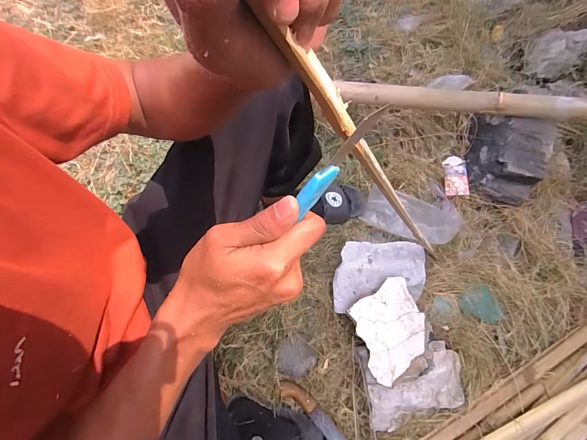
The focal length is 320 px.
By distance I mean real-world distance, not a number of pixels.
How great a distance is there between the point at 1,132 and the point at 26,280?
0.340 feet

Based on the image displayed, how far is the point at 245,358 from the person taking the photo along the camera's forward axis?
2.292ft

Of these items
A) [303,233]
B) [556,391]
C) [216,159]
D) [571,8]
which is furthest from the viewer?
[571,8]

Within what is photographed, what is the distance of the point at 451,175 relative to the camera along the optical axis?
2.630 ft

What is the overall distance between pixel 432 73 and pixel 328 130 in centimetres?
31.9

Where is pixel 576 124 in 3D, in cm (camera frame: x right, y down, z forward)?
(73.4, -24.8, 82.9)

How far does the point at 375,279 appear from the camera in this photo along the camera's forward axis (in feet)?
2.223

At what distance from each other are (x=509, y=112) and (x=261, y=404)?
80.7 centimetres

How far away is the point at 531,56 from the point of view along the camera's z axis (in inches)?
35.11

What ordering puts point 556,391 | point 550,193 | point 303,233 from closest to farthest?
point 303,233
point 556,391
point 550,193

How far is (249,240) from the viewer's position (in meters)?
0.208

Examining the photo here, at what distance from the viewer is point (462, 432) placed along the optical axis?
2.086 ft

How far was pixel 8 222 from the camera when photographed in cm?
22.4

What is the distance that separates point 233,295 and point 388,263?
0.522 metres

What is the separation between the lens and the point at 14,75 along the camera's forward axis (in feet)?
0.739

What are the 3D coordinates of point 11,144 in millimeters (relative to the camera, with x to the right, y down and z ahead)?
(-200, -54, 227)

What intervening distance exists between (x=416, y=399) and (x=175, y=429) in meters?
0.455

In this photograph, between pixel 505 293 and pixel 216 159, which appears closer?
pixel 216 159

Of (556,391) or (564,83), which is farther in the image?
(564,83)

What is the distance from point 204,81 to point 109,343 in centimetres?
30.0

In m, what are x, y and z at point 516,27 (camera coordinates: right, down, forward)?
(0.665, -0.573, 0.950)

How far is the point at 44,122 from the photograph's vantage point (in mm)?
252

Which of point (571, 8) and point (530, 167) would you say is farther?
point (571, 8)
